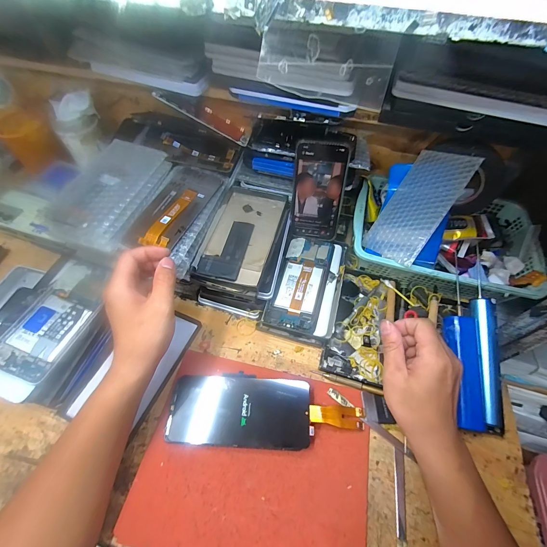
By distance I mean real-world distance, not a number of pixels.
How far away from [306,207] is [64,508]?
438mm

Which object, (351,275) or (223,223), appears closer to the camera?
(223,223)

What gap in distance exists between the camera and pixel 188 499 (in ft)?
1.016

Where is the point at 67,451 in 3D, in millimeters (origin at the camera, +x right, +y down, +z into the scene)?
(-189, 163, 265)

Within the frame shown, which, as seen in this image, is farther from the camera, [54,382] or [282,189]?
[282,189]

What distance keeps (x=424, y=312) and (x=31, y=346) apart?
517 mm

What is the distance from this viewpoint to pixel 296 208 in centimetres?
45.9

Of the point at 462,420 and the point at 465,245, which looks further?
the point at 465,245

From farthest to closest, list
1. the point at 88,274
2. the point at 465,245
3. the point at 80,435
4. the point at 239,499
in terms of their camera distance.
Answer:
1. the point at 465,245
2. the point at 88,274
3. the point at 239,499
4. the point at 80,435

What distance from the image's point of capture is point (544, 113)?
12.33 inches

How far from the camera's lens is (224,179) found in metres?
0.443

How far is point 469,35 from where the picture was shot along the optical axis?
0.144 m

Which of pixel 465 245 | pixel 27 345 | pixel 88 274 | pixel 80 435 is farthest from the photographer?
pixel 465 245

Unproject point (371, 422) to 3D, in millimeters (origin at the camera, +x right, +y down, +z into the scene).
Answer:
(124, 187, 362)

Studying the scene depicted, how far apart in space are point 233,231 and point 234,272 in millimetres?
71

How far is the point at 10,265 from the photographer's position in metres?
0.470

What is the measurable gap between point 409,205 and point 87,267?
1.539 ft

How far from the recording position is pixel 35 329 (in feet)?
1.174

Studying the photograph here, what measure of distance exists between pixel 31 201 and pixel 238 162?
362mm

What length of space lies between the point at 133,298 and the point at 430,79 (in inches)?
15.81

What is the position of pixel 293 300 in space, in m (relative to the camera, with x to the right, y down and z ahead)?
(0.029, 0.040, 0.419)

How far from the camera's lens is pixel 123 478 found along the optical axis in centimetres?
32.0

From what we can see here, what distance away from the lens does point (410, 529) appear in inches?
12.01
